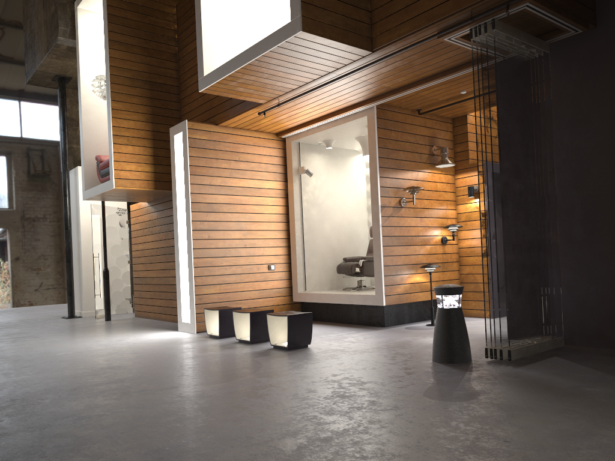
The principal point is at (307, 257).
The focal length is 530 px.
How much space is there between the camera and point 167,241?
9446 millimetres

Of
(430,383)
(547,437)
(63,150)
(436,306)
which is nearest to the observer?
(547,437)

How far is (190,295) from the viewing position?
7724mm

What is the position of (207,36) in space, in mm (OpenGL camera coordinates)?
(-1192, 2626, -6340)

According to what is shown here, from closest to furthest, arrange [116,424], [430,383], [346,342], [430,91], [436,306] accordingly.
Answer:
[116,424] → [430,383] → [346,342] → [430,91] → [436,306]

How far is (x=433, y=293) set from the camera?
7798 millimetres

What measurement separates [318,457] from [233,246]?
5.72 meters

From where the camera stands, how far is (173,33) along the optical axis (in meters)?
8.86

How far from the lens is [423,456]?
2.55 metres

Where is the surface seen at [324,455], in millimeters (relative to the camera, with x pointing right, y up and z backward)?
(84, -979, -2619)

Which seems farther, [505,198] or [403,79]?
[403,79]

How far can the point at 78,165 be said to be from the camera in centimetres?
1200

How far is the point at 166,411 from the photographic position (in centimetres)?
356

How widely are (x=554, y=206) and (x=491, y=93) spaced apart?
1.32m

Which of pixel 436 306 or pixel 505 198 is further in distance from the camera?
pixel 436 306

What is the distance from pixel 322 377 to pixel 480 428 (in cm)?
168

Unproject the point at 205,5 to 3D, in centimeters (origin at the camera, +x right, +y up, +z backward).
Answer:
(-121, 301, -634)

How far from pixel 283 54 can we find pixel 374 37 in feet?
3.08

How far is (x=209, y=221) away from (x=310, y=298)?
1953mm

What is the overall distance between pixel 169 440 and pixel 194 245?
4.93 meters

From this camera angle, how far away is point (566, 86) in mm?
5304

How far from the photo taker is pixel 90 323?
32.5ft

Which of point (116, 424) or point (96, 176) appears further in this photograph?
point (96, 176)
